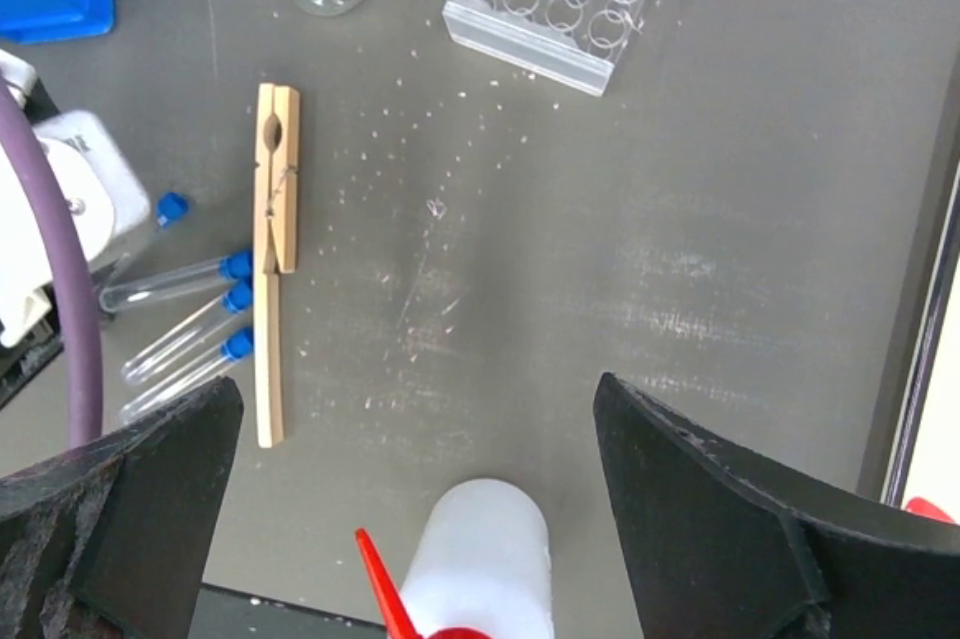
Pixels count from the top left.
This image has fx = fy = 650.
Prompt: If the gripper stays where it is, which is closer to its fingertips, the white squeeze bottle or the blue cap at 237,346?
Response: The white squeeze bottle

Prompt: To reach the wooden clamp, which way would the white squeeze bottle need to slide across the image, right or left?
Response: Left

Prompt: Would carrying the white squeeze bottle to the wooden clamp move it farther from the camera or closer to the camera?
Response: Farther

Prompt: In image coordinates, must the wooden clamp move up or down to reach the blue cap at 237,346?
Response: Down

